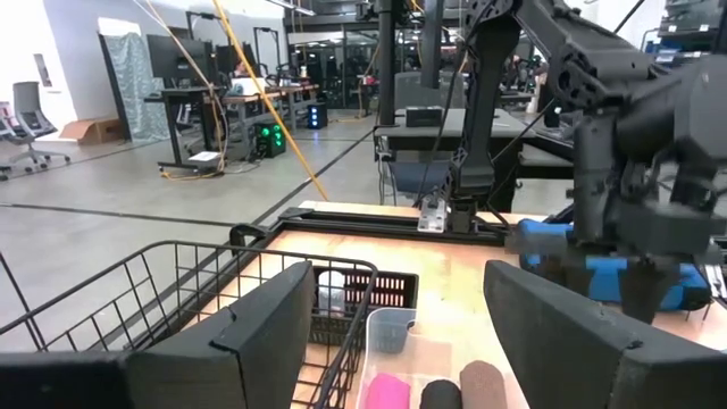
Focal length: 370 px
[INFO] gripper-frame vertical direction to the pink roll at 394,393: down
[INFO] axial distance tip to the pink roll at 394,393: 0.154 m
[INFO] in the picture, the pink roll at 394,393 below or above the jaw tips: below
